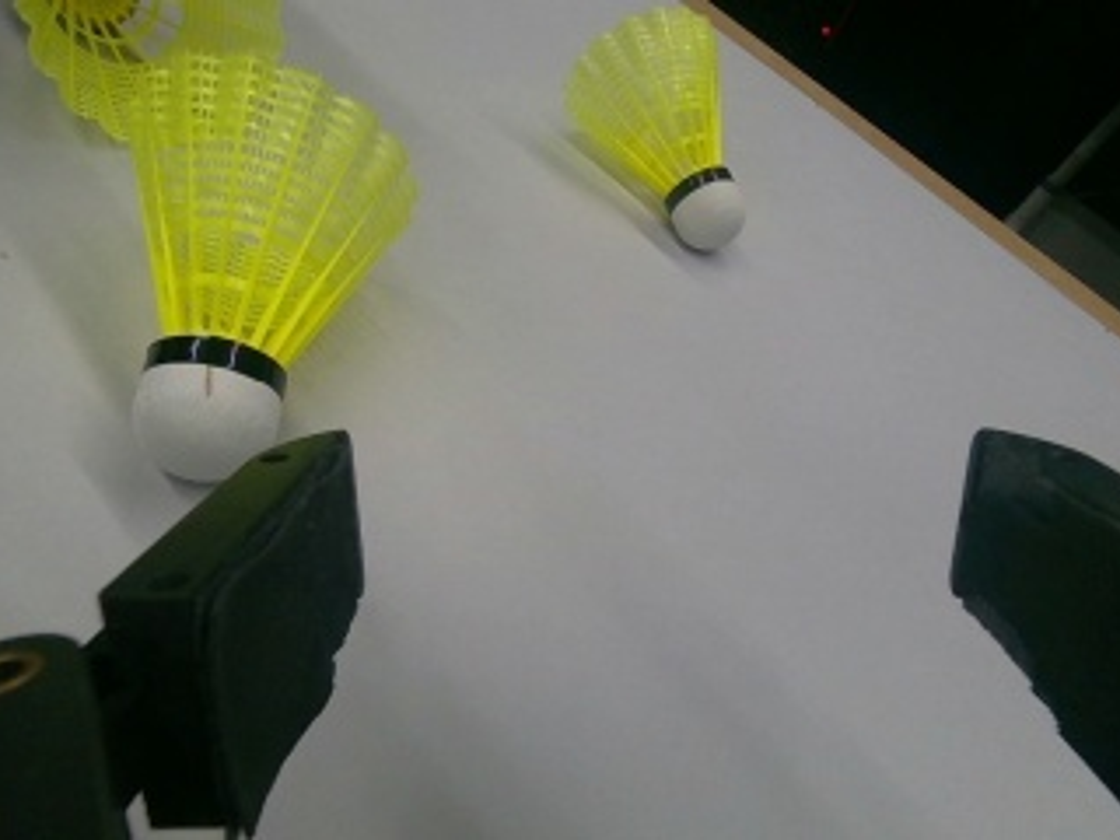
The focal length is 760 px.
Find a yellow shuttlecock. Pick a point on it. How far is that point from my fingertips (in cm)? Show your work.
Where the fingertips would meet: at (650, 464), depth ≈ 11.2 cm
Yellow shuttlecock: at (645, 78), depth ≈ 27.3 cm
Forward = object depth − fingertip depth = 27.3 − 11.2 = 16.1 cm
Right of the fingertips ≈ 1.1 cm
Down from the fingertips ≈ -12.9 cm
Straight-line distance = √(forward² + right² + down²) = √(16.1² + 1.1² + (-12.9)²) = 20.7 cm
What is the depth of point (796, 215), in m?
0.340
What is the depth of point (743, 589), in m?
0.192
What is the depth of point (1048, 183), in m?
1.490
